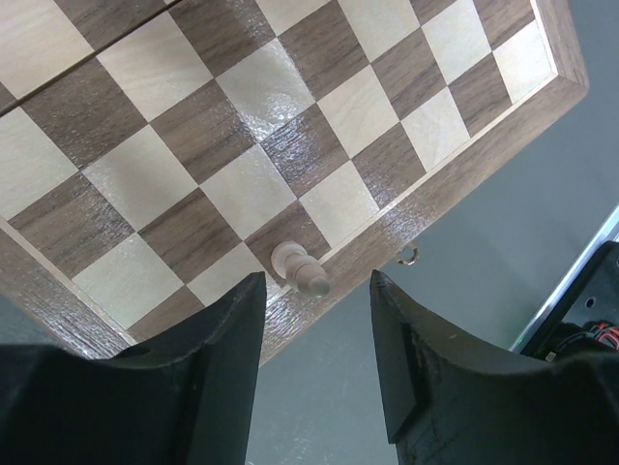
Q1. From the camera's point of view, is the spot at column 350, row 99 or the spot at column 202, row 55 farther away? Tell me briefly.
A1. The spot at column 350, row 99 is more distant.

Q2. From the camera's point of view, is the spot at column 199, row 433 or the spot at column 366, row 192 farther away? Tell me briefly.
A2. The spot at column 366, row 192 is more distant.

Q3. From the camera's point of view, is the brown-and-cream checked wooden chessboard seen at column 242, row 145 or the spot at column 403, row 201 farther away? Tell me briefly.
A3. The spot at column 403, row 201 is more distant.

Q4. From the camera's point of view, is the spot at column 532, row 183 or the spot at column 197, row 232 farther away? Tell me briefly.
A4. The spot at column 532, row 183 is more distant.

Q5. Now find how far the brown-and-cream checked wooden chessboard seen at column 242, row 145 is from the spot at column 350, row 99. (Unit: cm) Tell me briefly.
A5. About 5.3 centimeters.

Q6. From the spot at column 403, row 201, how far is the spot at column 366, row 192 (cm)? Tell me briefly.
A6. Just about 2.2 centimeters.

